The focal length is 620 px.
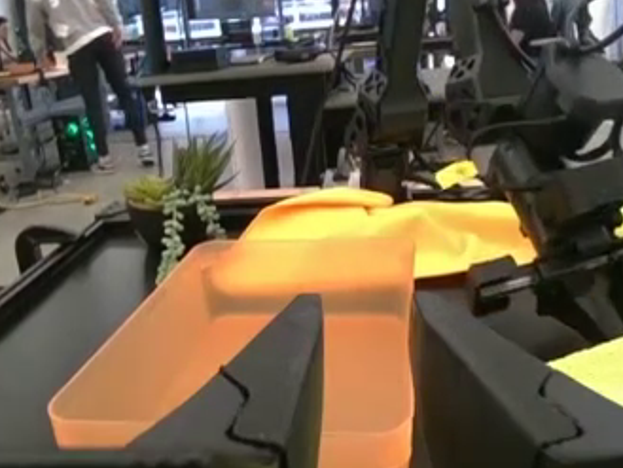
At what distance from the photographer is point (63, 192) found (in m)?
4.367

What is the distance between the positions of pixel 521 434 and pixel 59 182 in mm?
4968

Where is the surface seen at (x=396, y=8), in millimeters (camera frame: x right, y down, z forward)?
(91, -241, 647)

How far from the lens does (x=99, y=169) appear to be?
4.944 metres

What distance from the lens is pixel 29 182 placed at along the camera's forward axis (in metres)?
4.452

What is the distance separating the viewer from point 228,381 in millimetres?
73

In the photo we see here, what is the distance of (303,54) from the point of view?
1400mm

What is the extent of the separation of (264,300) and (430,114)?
0.345 m

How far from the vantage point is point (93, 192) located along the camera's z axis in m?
4.310

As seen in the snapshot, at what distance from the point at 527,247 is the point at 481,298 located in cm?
17.1

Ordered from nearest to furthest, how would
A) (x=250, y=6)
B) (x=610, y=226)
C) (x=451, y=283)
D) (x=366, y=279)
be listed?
(x=610, y=226), (x=366, y=279), (x=451, y=283), (x=250, y=6)

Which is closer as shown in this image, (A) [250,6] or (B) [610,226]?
(B) [610,226]

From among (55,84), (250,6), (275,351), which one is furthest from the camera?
(55,84)

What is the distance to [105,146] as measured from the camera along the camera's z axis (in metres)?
4.956

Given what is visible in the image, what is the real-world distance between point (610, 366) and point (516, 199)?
0.492 ft

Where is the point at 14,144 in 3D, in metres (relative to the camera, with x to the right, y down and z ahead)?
(-2.249, -0.674, 4.601)

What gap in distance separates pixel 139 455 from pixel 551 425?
1.73 inches

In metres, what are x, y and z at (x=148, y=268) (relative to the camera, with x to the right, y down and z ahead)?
(-0.179, 0.037, 0.673)

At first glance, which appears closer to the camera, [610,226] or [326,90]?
[610,226]

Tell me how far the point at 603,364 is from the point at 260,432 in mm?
374

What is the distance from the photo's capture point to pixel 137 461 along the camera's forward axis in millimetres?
36

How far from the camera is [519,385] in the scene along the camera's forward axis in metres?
0.071

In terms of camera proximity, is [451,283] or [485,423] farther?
[451,283]
